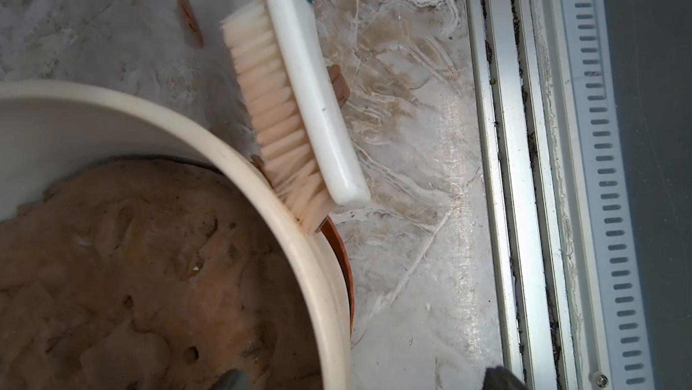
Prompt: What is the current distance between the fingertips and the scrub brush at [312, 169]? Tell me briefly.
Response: Close to 68 mm.

